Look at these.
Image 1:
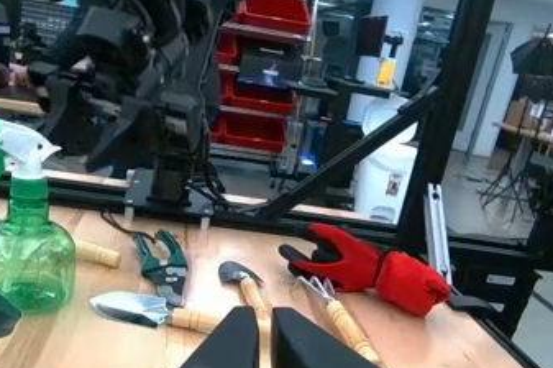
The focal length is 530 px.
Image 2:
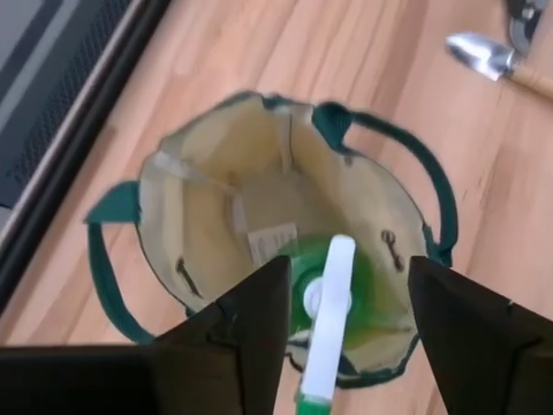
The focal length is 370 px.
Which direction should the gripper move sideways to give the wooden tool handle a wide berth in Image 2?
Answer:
Left
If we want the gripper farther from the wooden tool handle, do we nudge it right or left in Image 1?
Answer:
Right
